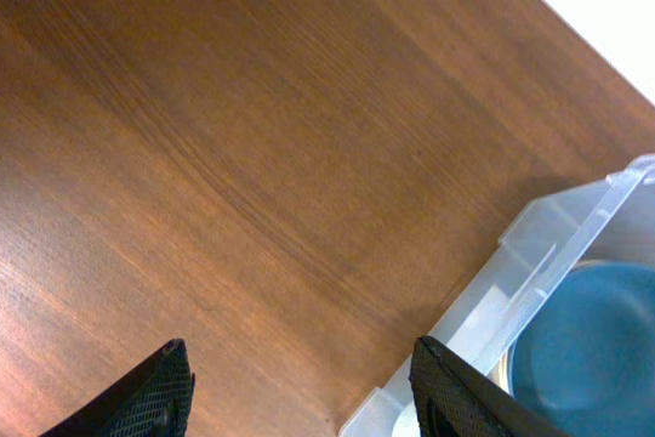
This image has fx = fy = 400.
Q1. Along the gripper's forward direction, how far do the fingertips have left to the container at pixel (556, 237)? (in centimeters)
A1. ~22.2 cm

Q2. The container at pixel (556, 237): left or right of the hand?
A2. right

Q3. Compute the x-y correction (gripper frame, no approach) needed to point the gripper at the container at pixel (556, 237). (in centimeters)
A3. right: 21.4 cm, down: 8.8 cm

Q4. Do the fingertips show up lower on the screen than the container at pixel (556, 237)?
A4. yes

